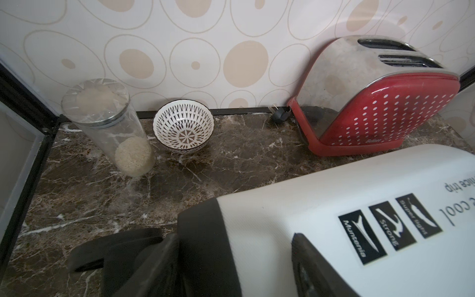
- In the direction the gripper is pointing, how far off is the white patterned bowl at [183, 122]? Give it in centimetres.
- Looks like 28.5 centimetres.
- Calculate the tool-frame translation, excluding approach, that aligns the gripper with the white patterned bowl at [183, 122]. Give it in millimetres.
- Go 113 millimetres to the left and 28 millimetres down.
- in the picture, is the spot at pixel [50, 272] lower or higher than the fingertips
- The spot at pixel [50, 272] is lower in the picture.
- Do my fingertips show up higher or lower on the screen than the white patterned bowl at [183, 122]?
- The fingertips are lower in the photo.
